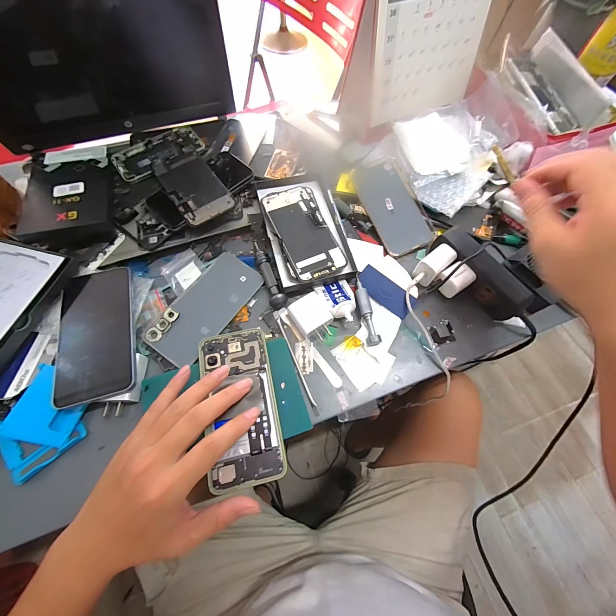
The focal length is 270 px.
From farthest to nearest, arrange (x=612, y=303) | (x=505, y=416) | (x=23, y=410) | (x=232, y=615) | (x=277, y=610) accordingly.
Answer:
1. (x=505, y=416)
2. (x=232, y=615)
3. (x=277, y=610)
4. (x=23, y=410)
5. (x=612, y=303)

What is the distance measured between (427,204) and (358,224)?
104 mm

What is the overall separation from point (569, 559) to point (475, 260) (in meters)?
1.057

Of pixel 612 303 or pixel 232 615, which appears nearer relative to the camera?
pixel 612 303

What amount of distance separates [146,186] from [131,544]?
41.7 centimetres

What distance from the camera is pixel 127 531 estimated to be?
21.6cm

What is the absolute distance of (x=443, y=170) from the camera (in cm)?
40.4

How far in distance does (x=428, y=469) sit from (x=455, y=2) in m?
0.718

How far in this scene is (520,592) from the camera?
2.582ft

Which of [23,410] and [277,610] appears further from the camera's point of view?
[277,610]

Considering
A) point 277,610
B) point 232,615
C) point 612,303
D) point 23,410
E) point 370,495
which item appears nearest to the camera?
point 612,303

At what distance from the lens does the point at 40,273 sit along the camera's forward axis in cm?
31.5

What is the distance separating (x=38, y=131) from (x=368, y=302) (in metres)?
0.551

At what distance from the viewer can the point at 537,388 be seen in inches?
40.11

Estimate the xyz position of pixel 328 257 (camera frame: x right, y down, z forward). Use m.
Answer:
(0.027, -0.067, 0.361)

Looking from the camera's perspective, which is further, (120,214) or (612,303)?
(120,214)

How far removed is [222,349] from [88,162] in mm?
342

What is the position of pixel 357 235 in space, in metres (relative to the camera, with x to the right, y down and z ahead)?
(0.072, -0.106, 0.399)

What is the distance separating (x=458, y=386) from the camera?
0.536 metres

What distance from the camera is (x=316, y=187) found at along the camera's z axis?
41.3 cm

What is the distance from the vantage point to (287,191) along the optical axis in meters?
0.398

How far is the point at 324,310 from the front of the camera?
1.118ft

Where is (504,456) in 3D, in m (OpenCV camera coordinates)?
(0.664, 0.501, 0.918)
